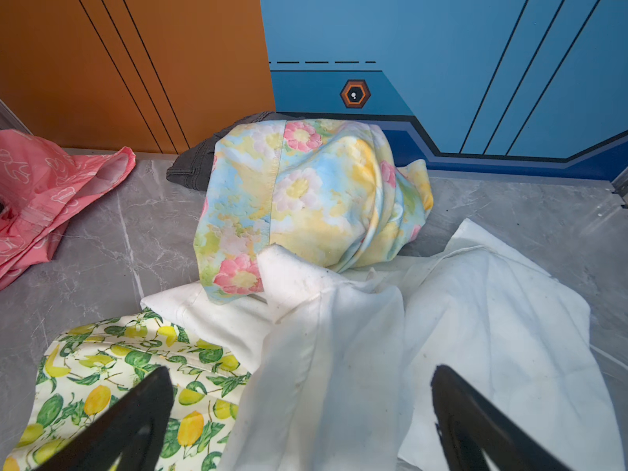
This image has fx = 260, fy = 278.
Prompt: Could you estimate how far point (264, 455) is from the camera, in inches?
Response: 5.0

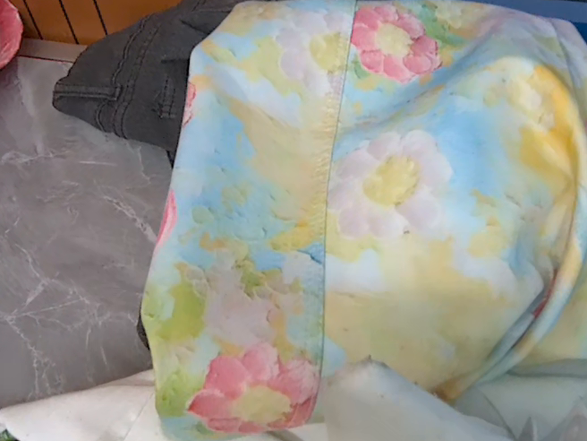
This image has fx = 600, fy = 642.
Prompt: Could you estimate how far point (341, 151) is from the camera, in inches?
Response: 10.2

